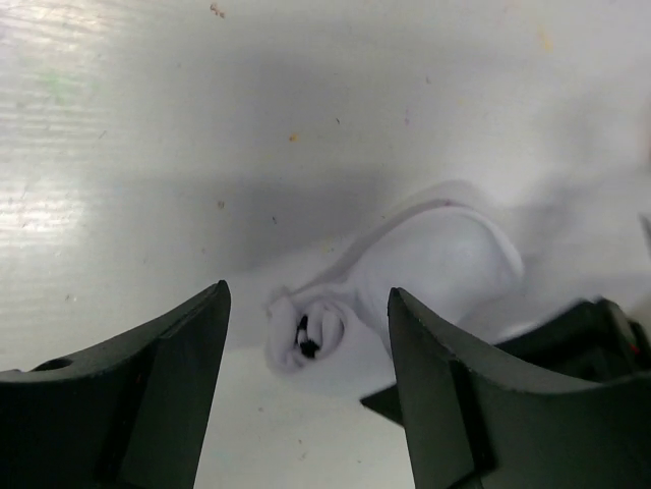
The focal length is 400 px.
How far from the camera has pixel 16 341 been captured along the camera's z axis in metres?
0.168

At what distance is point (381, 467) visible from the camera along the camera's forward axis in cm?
29.5

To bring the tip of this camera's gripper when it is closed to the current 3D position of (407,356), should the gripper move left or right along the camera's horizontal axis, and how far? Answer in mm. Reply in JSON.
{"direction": "right", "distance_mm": 30}

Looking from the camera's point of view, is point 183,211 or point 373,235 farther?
point 373,235

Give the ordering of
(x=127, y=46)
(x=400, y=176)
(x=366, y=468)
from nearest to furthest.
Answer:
1. (x=127, y=46)
2. (x=400, y=176)
3. (x=366, y=468)

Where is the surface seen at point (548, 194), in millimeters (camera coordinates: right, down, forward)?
(139, -33, 244)

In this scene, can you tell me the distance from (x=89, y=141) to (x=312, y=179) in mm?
92

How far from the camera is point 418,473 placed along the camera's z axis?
10.2cm

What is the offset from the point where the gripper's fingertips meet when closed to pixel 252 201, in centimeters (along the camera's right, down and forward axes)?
(-2.6, -3.8, 3.1)

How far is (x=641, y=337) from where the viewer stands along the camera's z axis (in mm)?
174

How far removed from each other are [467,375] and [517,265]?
215 mm

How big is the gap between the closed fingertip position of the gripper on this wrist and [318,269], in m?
0.058

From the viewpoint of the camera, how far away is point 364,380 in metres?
0.220

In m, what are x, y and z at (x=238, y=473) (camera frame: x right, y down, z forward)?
(-0.053, 0.141, 0.246)

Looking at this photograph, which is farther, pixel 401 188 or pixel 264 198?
pixel 401 188

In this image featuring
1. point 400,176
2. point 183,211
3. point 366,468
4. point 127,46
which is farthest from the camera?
point 366,468

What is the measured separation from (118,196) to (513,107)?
19.7 centimetres

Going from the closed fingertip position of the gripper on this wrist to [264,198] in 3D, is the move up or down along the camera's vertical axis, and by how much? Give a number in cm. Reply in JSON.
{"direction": "up", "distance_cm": 4.0}

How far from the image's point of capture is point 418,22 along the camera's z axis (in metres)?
0.174

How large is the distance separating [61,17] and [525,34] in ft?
0.656

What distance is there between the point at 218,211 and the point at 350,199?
0.064m

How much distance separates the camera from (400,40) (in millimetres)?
175

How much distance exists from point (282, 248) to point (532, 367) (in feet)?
0.439

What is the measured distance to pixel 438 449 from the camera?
0.084 meters

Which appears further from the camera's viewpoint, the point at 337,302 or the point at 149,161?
the point at 337,302

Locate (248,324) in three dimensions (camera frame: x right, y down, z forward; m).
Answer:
(-0.039, 0.040, 0.205)

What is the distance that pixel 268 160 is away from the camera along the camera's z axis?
0.575 ft
